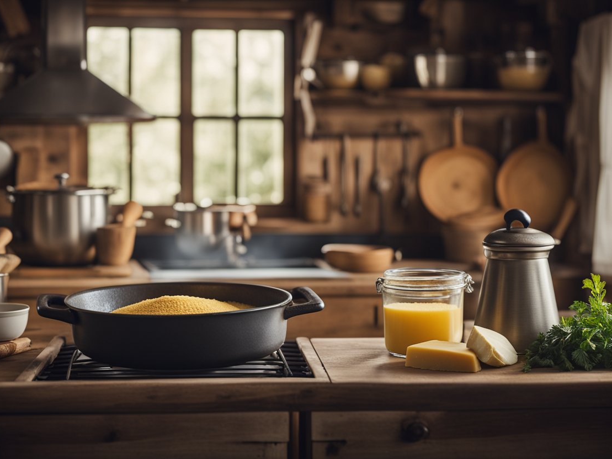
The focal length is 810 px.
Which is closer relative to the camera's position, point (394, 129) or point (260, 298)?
point (260, 298)

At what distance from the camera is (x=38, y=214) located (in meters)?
3.25

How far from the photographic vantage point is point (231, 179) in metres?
4.04

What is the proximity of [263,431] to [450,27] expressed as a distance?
3091 mm

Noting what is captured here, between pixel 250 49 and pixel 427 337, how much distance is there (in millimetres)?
2733

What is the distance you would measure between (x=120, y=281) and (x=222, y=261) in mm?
605

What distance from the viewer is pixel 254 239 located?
3.97 m

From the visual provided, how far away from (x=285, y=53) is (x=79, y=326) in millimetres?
2844

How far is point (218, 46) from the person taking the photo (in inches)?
158

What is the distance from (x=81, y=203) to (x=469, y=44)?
6.81ft

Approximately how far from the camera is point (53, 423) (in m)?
1.34

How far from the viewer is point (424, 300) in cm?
164

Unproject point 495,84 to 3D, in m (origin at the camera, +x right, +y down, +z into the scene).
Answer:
(0.93, -0.71, 3.98)

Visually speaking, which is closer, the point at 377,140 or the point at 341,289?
the point at 341,289

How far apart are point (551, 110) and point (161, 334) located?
10.6ft

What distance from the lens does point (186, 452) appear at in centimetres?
136

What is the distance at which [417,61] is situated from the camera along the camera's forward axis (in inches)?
149

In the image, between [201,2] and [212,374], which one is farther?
[201,2]

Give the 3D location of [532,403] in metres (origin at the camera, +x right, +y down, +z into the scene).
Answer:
(0.39, 0.30, 1.39)

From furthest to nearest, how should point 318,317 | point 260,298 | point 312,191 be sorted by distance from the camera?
point 312,191 → point 318,317 → point 260,298

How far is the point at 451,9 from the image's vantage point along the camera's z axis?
13.2 feet

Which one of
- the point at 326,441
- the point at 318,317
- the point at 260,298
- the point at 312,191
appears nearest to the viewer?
the point at 326,441

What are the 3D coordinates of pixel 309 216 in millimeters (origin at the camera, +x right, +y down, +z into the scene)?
(16, -63, 3942)
